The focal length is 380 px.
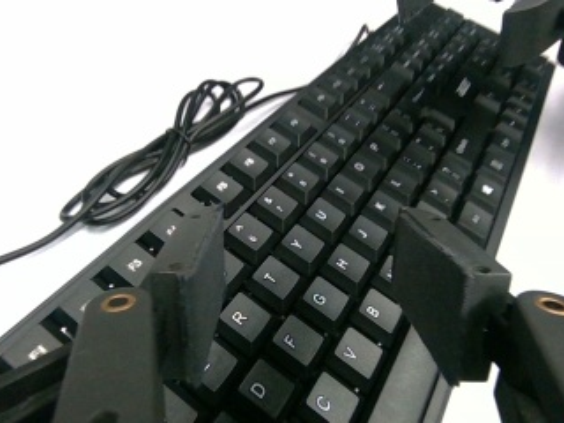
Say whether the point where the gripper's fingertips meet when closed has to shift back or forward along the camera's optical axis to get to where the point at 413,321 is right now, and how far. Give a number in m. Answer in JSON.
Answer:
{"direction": "back", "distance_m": 0.023}

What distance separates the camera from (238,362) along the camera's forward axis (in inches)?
4.83

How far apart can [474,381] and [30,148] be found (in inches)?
7.90

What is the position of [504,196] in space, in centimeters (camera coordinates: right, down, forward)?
(11.7, -0.8, 20.2)

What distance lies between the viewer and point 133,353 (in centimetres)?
5.5

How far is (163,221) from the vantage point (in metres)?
0.145

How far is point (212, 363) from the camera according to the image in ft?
0.392

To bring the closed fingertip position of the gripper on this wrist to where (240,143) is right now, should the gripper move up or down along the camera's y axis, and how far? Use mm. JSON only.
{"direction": "up", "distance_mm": 40}

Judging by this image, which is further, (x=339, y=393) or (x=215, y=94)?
(x=215, y=94)

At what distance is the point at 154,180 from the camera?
0.570ft

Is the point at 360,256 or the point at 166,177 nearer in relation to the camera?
the point at 360,256

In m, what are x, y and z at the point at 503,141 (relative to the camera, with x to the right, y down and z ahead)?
(0.131, -0.041, 0.227)

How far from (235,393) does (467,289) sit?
0.261 feet

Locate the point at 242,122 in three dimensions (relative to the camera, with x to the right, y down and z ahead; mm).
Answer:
(-23, -51, 219)

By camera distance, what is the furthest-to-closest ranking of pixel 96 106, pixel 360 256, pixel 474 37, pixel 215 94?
pixel 474 37 > pixel 215 94 > pixel 96 106 > pixel 360 256

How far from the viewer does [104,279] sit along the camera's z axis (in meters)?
0.132

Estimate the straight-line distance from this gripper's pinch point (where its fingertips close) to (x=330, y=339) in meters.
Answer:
0.045

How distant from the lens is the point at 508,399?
0.062m

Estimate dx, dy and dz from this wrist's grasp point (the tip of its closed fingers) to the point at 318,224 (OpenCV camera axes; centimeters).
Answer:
(0.7, -0.2, 4.7)

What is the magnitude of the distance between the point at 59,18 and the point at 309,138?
0.191 metres

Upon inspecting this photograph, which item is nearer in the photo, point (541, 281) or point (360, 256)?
point (360, 256)

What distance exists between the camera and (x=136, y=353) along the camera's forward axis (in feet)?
0.181

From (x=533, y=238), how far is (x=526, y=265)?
21 millimetres

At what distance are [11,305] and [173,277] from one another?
10.8 cm

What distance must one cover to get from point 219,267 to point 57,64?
19.9 centimetres

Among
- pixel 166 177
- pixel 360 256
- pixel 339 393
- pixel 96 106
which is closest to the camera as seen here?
pixel 339 393

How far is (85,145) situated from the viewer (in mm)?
188
